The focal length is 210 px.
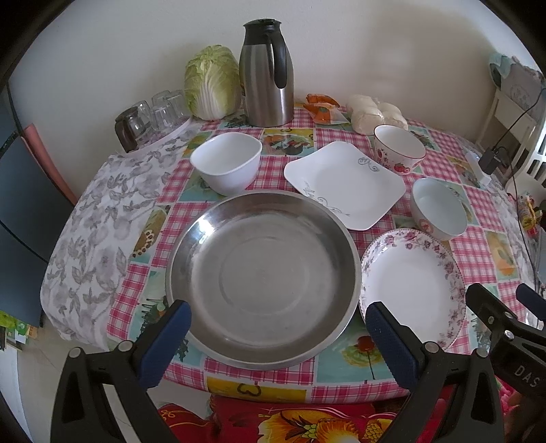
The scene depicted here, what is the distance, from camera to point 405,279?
0.244 metres

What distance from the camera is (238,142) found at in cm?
34.3

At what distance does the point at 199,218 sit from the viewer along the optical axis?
27.7 centimetres

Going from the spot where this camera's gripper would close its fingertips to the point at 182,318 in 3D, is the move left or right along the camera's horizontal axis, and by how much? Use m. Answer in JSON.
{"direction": "left", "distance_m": 0.046}

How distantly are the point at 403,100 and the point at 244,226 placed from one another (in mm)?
659

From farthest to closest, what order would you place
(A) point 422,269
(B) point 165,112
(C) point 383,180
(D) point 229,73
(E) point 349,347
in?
(B) point 165,112, (D) point 229,73, (C) point 383,180, (A) point 422,269, (E) point 349,347

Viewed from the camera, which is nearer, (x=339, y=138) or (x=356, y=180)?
(x=356, y=180)

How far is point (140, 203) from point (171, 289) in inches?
9.10

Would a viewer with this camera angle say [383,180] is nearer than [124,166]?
Yes

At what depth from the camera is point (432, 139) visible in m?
0.440

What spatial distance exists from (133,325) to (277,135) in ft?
1.499

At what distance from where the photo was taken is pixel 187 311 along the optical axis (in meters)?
0.097

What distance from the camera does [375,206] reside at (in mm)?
299

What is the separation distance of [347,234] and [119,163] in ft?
1.981

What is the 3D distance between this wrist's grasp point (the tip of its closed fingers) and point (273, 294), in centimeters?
12.4

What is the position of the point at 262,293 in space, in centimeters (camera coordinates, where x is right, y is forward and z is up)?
(-1.6, 25.1, -6.6)

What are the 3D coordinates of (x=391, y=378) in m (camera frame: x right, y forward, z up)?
(0.136, 0.178, -0.164)

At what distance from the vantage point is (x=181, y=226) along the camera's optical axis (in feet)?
1.027

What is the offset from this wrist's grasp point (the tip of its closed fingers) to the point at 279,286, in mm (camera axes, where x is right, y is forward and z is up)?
(4, 125, -23)

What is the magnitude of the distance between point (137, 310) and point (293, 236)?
24.9 cm

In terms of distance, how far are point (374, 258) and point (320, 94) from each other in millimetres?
480

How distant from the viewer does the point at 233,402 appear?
187 mm

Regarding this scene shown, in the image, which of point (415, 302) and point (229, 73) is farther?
point (229, 73)

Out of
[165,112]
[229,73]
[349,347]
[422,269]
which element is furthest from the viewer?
[165,112]

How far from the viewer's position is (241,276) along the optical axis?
0.865 feet

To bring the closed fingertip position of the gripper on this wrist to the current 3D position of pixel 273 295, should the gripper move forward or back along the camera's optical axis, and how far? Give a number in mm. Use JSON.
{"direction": "forward", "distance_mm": 119}

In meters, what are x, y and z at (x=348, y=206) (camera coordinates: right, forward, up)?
(0.111, 0.307, 0.051)
